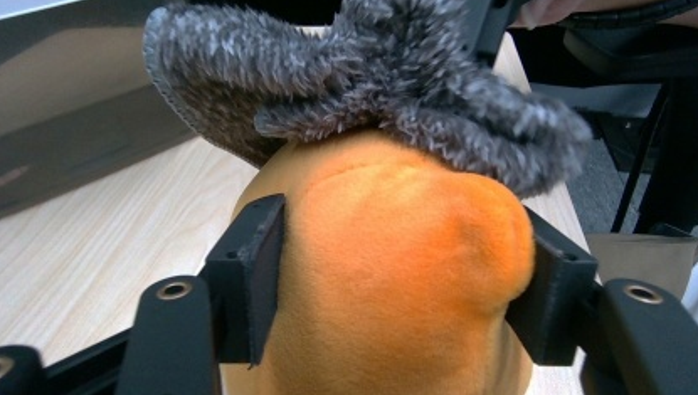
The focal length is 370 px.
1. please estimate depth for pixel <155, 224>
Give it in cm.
About 24.5 cm
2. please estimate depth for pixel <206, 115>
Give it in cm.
About 11.3 cm
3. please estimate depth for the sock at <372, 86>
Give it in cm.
About 9.9 cm
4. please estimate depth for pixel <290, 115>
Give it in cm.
About 10.5 cm
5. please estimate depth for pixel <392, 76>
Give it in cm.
About 9.9 cm
